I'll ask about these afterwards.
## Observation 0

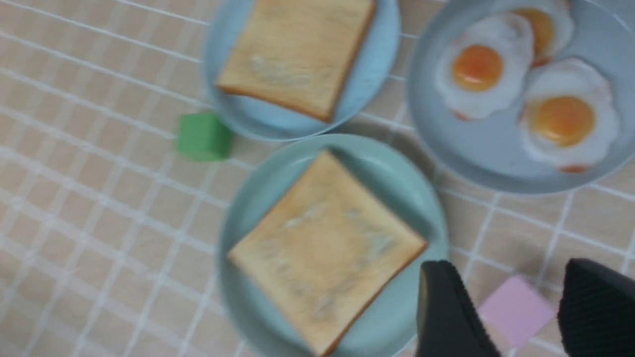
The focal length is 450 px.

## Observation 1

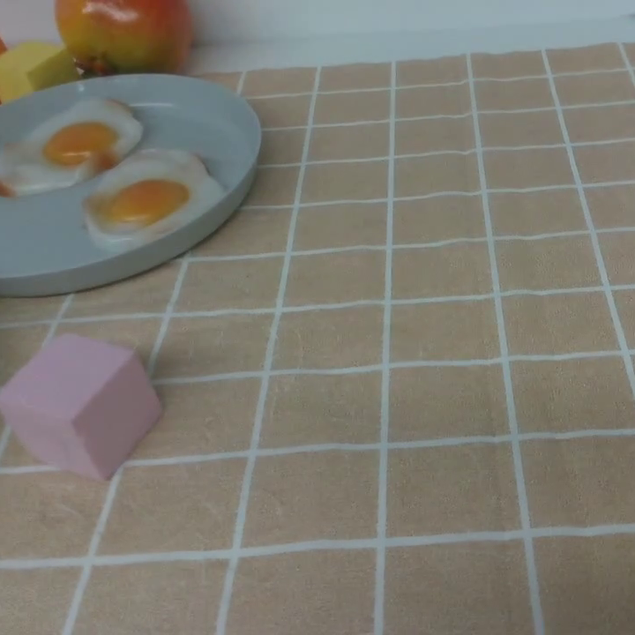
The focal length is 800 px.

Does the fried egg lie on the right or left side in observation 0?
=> Right.
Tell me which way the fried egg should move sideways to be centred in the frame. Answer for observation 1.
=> Right.
